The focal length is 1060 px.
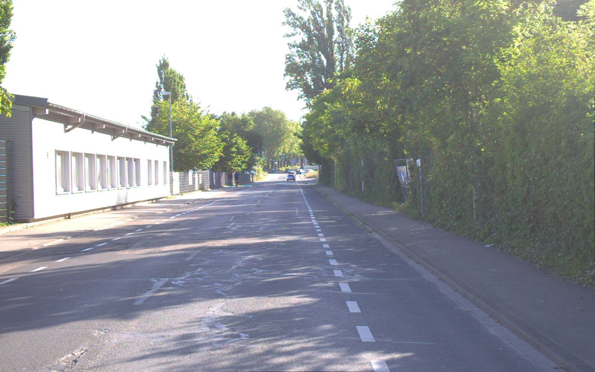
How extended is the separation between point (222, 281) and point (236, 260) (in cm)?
331

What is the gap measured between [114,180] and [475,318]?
35527 mm

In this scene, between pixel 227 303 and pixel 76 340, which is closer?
pixel 76 340

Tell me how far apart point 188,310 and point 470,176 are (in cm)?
1431

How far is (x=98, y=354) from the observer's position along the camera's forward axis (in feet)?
28.8

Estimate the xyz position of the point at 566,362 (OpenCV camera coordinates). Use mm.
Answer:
(2213, 1464, 8690)

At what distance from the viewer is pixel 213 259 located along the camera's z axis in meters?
17.9

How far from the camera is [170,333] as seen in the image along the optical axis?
10010 mm

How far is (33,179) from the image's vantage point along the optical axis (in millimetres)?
32514

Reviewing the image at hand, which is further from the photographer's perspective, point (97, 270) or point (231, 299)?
point (97, 270)

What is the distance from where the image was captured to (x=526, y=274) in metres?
14.7

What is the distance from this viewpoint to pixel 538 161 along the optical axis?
17.2m

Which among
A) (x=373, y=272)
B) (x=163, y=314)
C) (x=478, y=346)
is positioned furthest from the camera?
(x=373, y=272)

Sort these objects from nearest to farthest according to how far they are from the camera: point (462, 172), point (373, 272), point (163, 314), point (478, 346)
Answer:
point (478, 346)
point (163, 314)
point (373, 272)
point (462, 172)

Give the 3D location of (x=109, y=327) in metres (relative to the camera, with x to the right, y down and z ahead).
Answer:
(-1.78, 1.38, 10.15)

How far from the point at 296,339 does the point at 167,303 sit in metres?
2.98

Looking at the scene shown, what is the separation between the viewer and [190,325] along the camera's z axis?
10.6 meters

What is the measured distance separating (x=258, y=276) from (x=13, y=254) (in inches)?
329

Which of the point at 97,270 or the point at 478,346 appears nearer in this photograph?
the point at 478,346

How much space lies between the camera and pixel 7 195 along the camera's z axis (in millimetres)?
32484

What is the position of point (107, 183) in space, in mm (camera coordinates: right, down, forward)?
(-7621, 61, 42982)

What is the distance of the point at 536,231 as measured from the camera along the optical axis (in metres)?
18.4

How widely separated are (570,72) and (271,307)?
23.6ft
